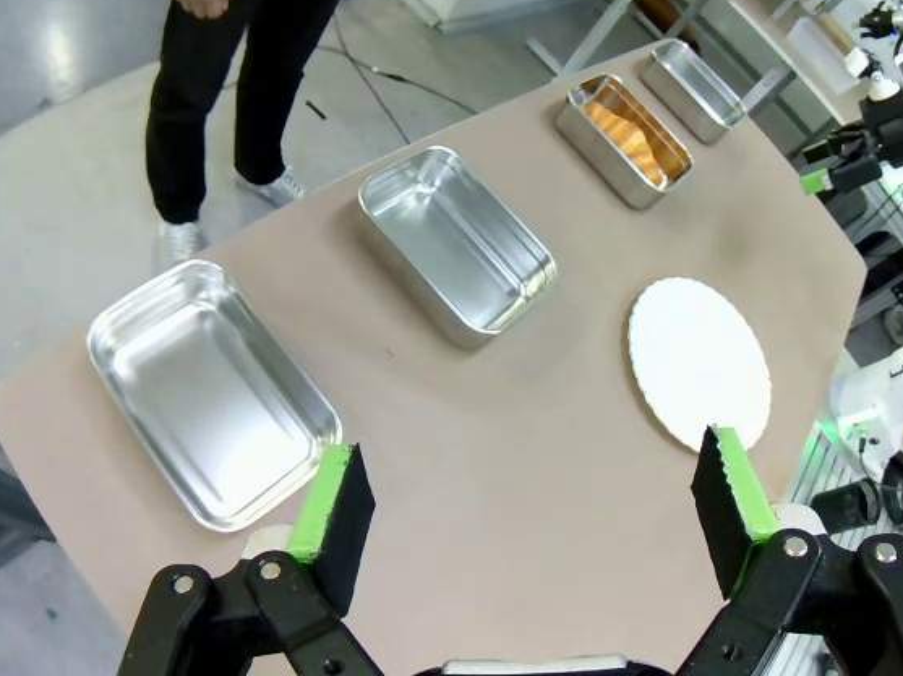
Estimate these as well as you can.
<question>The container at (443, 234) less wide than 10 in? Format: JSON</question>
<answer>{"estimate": true}</answer>
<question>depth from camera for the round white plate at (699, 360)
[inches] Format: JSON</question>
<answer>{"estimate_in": 27.0}</answer>
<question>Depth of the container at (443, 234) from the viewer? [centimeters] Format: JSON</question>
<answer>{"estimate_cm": 60.0}</answer>
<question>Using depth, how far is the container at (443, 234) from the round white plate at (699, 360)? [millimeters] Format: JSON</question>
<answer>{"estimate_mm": 348}</answer>
